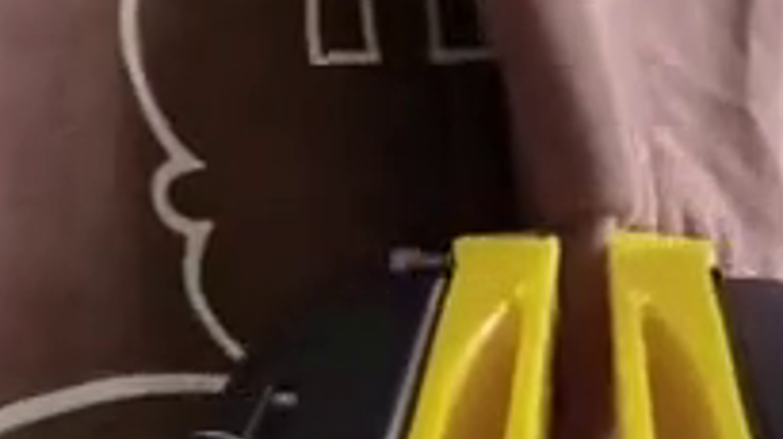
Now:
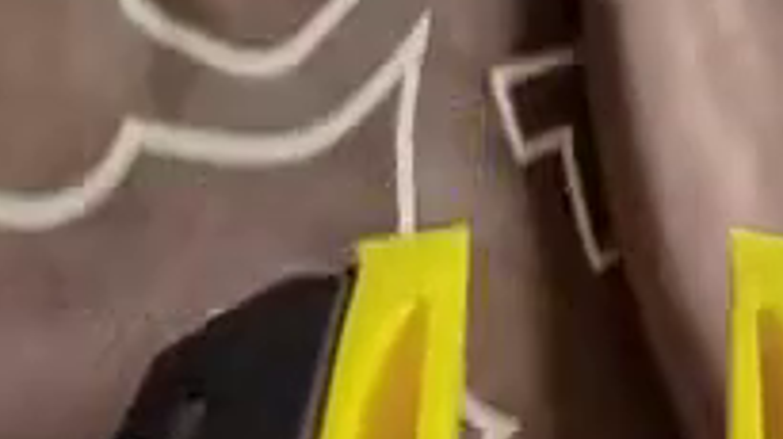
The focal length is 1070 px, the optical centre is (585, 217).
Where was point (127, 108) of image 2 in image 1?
out of view
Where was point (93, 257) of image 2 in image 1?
out of view
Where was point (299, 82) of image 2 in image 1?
out of view
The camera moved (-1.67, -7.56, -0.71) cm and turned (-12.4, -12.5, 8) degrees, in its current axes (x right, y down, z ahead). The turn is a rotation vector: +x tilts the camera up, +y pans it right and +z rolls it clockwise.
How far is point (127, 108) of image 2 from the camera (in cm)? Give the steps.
Same point in image 1: out of view, so can't triangulate
Depth ≈ 15.5 cm
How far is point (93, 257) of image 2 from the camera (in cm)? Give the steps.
Same point in image 1: out of view, so can't triangulate
Depth ≈ 14.8 cm
